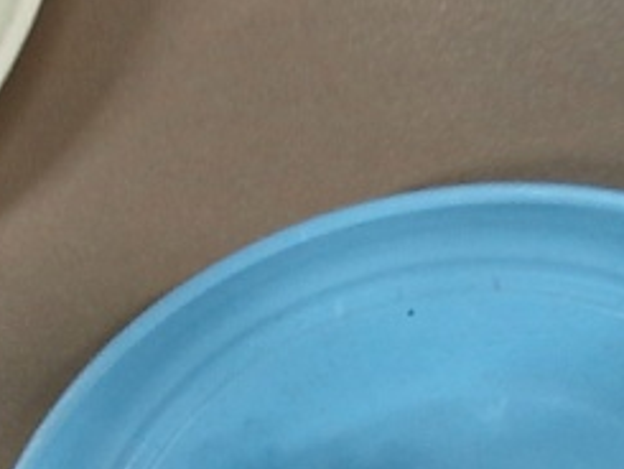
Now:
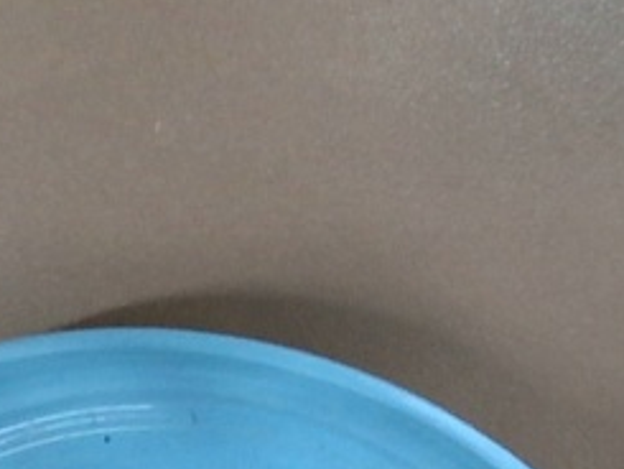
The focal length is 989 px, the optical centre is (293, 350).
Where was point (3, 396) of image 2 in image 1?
[323, 272]
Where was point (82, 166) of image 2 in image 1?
[370, 52]
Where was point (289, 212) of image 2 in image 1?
[572, 79]
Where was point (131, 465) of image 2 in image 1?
[435, 336]
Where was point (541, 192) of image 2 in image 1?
out of view
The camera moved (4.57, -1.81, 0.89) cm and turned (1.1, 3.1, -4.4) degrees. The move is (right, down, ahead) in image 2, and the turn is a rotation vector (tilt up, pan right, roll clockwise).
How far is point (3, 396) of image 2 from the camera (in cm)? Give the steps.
Same point in image 1: (323, 272)
Lens distortion: small
With the camera's turn undone = (323, 272) rotated by (-1.1, -3.1, 4.4) degrees = (275, 292)
Shift in x = 275 − 3 = 272 px
Pixels from centre = 275 − 293 = -18 px
Depth = (focal length × move right − pixels from centre × move ahead) ÷ shift = (989 × 4.57 − (-18) × 0.89) ÷ 272 = (4519.73 − (-16.02)) ÷ 272 = 4535.75 ÷ 272 = 16.7 cm
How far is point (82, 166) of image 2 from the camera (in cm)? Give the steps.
Same point in image 1: (370, 52)
Lens distortion: small
With the camera's turn undone = (370, 52) rotated by (-1.1, -3.1, 4.4) degrees = (338, 78)
Shift in x = 338 − 82 = 256 px
Pixels from centre = 338 − 293 = 45 px
Depth = (focal length × move right − pixels from centre × move ahead) ÷ shift = (989 × 4.57 − 45 × 0.89) ÷ 256 = (4519.73 − 40.05) ÷ 256 = 4479.68 ÷ 256 = 17.5 cm
